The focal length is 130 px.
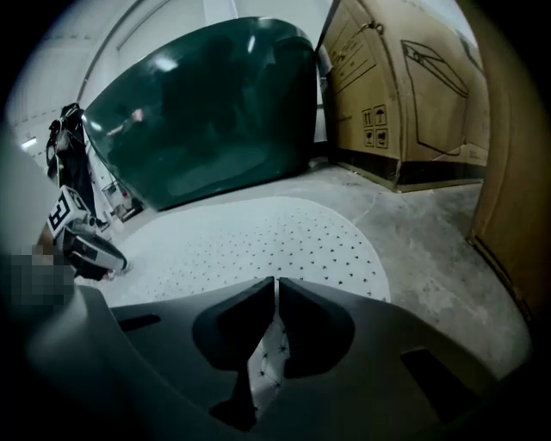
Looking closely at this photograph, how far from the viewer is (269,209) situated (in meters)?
0.244

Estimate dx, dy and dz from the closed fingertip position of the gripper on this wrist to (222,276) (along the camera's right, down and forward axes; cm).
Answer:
(-5.7, 1.7, 3.1)

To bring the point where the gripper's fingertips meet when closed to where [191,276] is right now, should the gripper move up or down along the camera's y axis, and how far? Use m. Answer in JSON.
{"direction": "down", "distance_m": 0.025}

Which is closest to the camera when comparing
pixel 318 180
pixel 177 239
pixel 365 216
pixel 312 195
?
pixel 365 216

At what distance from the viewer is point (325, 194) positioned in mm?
276

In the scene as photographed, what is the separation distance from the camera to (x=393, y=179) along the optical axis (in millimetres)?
213

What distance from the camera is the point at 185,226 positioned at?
26.1 cm

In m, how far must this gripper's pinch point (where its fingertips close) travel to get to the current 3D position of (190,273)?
0.115

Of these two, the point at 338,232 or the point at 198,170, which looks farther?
the point at 198,170

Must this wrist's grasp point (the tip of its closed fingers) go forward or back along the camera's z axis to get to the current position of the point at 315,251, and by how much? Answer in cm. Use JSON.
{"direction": "forward", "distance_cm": 3.7}

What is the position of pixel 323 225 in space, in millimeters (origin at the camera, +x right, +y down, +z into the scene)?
(64, 12, 174)

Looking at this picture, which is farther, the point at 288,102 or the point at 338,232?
the point at 288,102

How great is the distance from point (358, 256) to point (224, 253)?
0.164 metres

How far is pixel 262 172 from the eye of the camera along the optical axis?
0.415 meters

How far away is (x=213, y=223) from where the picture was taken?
24.2 centimetres

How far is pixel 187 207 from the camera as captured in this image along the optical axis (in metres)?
0.420

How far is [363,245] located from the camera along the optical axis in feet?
0.447

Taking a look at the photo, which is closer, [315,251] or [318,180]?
[315,251]

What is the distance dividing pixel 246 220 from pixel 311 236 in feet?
0.390

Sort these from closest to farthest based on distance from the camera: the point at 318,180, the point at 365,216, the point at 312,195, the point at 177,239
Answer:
the point at 365,216 < the point at 177,239 < the point at 312,195 < the point at 318,180

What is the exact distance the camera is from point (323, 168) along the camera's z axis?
494mm

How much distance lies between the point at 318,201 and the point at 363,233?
12.1cm

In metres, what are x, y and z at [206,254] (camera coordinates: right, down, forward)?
(-0.099, 0.053, 0.166)

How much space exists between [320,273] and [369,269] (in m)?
0.055

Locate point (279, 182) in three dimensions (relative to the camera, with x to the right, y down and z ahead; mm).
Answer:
(8, -116, 427)

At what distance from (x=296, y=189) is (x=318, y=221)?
0.173 m

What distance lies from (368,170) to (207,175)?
1.614 ft
